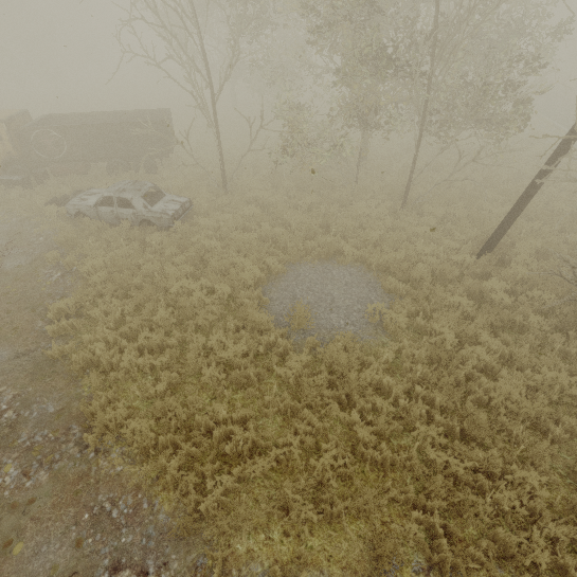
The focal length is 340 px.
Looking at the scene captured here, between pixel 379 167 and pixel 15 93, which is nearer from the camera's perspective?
pixel 379 167

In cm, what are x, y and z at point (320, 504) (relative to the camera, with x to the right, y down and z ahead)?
(46, 326, 527)

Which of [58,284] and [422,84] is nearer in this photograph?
[58,284]

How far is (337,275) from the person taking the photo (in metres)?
9.90

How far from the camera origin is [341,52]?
11.0m

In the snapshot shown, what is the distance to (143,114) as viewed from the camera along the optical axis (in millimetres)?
16403

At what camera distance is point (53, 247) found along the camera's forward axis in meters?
10.9

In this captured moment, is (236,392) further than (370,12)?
No

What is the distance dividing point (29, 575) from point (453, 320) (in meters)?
8.51

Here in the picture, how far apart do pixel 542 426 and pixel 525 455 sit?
797 millimetres

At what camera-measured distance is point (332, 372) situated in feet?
23.5

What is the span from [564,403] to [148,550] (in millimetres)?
7598

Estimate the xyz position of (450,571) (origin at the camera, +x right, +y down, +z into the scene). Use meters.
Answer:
(2.11, 3.70, 4.69)

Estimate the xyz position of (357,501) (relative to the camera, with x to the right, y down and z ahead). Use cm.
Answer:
(101, 318, 526)

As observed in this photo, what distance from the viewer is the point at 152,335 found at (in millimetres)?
7347

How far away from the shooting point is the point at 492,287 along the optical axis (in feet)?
29.1

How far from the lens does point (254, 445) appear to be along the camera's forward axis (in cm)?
593

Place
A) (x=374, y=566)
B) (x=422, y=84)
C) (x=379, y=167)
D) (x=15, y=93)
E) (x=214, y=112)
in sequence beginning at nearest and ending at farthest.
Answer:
(x=374, y=566)
(x=422, y=84)
(x=214, y=112)
(x=379, y=167)
(x=15, y=93)

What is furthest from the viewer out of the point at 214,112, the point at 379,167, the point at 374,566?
the point at 379,167

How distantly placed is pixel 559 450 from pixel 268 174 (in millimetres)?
13348

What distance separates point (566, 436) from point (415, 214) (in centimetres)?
812

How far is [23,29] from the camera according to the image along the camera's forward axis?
101 feet

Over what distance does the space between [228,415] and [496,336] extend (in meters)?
6.22
